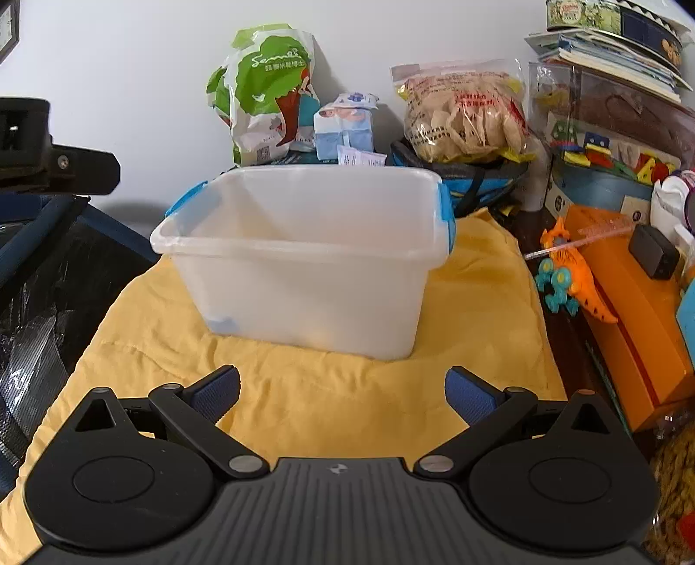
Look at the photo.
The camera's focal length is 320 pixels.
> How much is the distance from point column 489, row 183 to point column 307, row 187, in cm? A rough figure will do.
29 centimetres
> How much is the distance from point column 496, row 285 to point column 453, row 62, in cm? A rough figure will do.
50 centimetres
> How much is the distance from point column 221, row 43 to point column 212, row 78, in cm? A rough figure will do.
14 centimetres
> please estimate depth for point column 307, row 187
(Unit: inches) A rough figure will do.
15 inches
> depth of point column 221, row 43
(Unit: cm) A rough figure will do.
56 centimetres
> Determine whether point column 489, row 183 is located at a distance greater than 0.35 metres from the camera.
Yes
